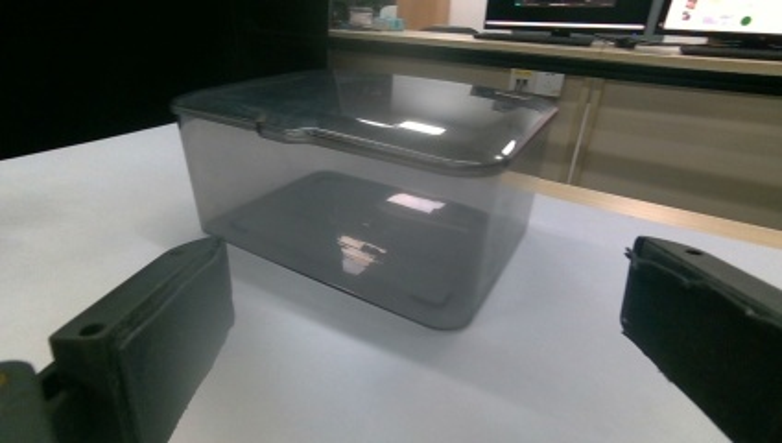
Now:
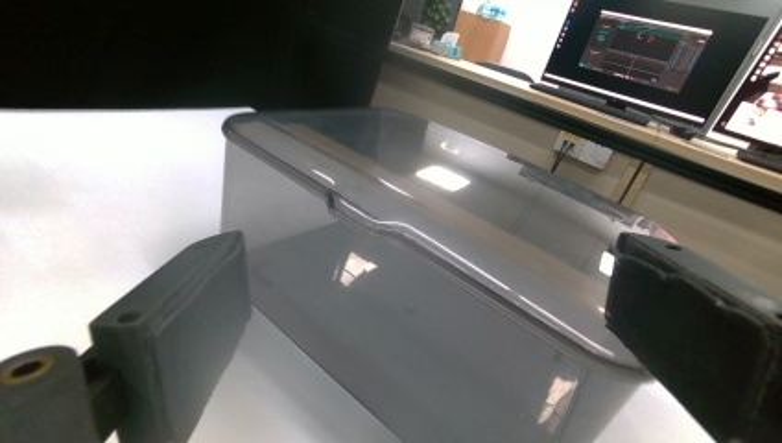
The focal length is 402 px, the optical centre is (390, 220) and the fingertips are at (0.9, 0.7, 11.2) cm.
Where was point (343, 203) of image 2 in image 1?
[268, 127]
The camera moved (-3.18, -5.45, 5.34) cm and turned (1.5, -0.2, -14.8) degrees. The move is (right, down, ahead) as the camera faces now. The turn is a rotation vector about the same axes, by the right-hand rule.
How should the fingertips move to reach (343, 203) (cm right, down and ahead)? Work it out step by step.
Same point in image 1: (268, 127)
Lens distortion: small
Without the rotation = (268, 127) rotated by (-1.5, 0.2, 14.8) degrees = (297, 110)
Disparity in y = 110 - 203 = -93 px
Pixels from centre = 110 - 220 = -110 px
Depth = (focal length * move down - pixels from centre * move ahead) / disparity = (402 * (-5.45) - (-110) * 5.34) / (-93) = (-2190.9 - (-587.4)) / (-93) = -1603.5 / (-93) = 17.2 cm
Right of the camera = (x - centre x) * depth / focal length = (343 - 390) * 17.2 / 402 = -2.0 cm
Down from the camera = (y - centre y) * depth / focal length = (203 - 220) * 17.2 / 402 = -0.7 cm
From the fingertips = (right, down, depth) - fingertips = (-2.0, -0.7, 17.2) - (0.9, 0.7, 11.2) = (-2.9, -1.4, 6.0) cm
Between the fingers? no
